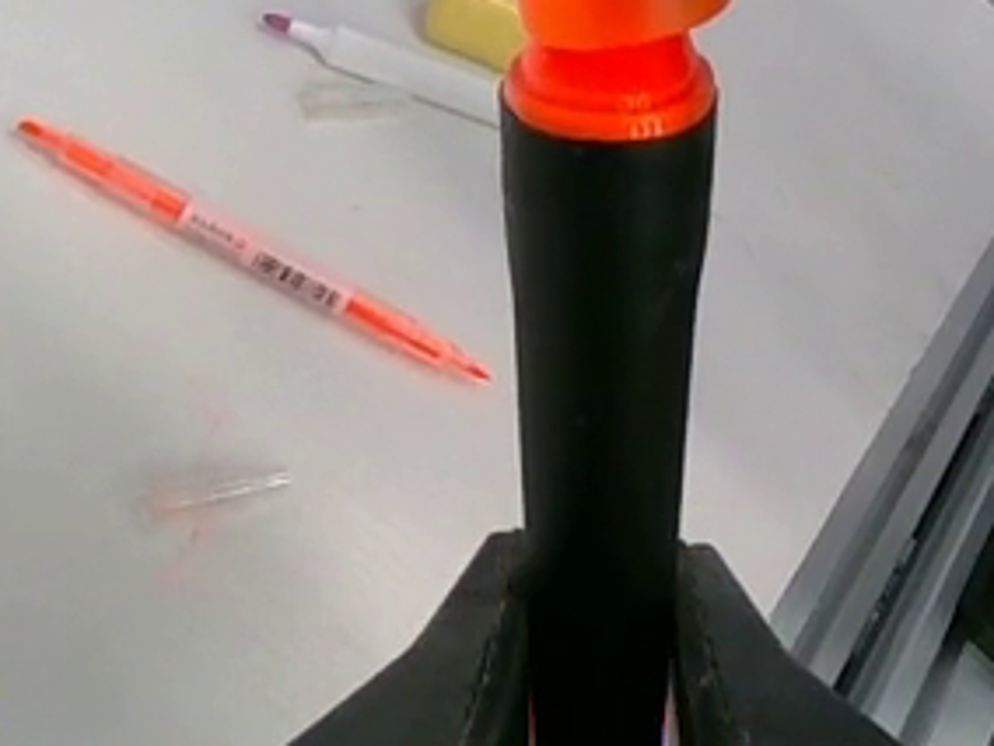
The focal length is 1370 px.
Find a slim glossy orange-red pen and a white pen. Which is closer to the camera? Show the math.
Slim glossy orange-red pen: pixel (110, 173), depth ≈ 35.1 cm
White pen: pixel (421, 75), depth ≈ 42.0 cm
Comparison: 35.1 < 42.0
Closer to the camera: slim glossy orange-red pen
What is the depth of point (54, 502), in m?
0.31
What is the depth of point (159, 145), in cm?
36.7
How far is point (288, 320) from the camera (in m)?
0.36
